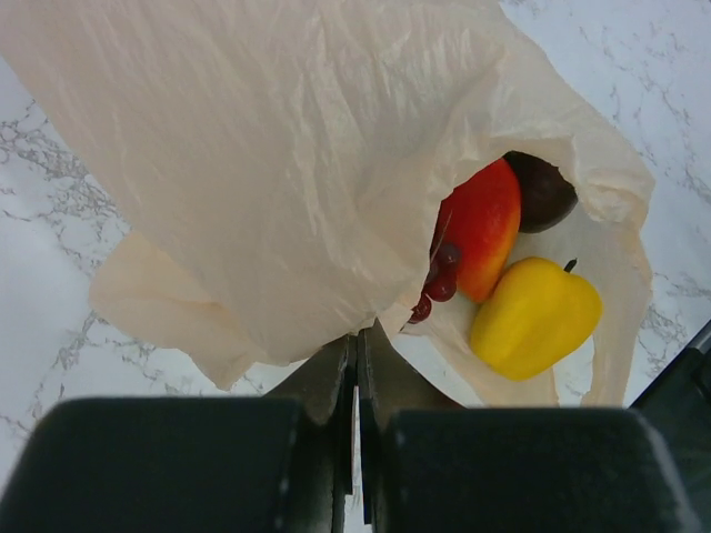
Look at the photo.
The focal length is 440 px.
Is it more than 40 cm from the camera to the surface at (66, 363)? no
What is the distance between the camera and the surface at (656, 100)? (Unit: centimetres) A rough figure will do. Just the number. 46
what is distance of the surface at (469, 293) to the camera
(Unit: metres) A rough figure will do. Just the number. 0.33
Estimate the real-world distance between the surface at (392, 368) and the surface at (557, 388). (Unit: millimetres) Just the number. 312
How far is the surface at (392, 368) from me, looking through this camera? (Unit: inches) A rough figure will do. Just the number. 4
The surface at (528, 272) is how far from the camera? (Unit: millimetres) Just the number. 305
